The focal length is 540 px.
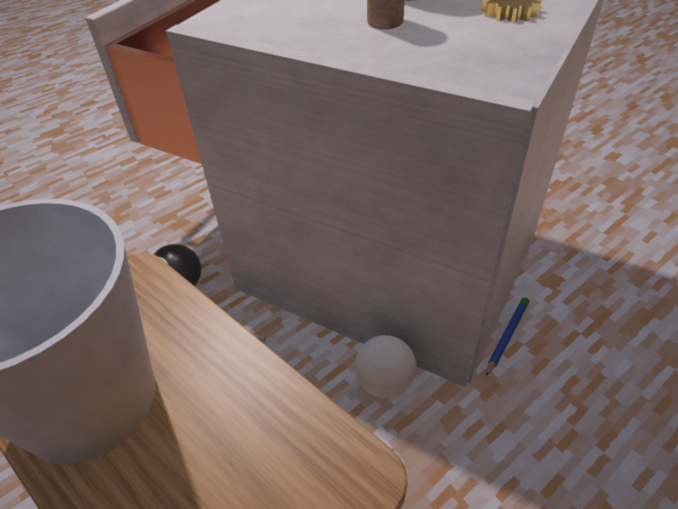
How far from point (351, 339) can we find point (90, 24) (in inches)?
17.44

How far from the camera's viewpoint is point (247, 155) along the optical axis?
528mm

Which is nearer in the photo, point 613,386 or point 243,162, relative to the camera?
point 243,162

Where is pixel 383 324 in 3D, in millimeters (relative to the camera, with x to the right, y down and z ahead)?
(49, 78, 600)

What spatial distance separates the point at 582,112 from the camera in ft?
3.23

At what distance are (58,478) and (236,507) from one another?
83mm

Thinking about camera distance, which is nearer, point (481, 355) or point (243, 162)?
point (243, 162)

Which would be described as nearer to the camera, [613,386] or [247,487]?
[247,487]

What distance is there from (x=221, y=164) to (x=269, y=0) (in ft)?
0.54

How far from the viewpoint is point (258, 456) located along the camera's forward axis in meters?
0.24

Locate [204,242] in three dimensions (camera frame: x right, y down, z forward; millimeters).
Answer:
(-195, -18, 784)

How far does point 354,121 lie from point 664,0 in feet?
4.26

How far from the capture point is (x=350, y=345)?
2.118 ft

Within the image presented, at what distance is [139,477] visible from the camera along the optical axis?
24.0 cm

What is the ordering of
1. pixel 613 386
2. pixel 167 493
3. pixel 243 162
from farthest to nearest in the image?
pixel 613 386 > pixel 243 162 > pixel 167 493

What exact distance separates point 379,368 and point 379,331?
0.221ft

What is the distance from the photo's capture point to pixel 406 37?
0.44 metres

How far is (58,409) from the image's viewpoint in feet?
0.67

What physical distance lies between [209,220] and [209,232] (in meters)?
0.03

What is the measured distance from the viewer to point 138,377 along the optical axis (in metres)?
0.24

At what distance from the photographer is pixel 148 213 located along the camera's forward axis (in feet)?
2.74

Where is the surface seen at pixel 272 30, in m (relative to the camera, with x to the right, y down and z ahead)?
(-0.057, -0.192, 0.465)

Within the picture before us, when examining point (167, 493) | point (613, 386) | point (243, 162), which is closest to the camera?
point (167, 493)
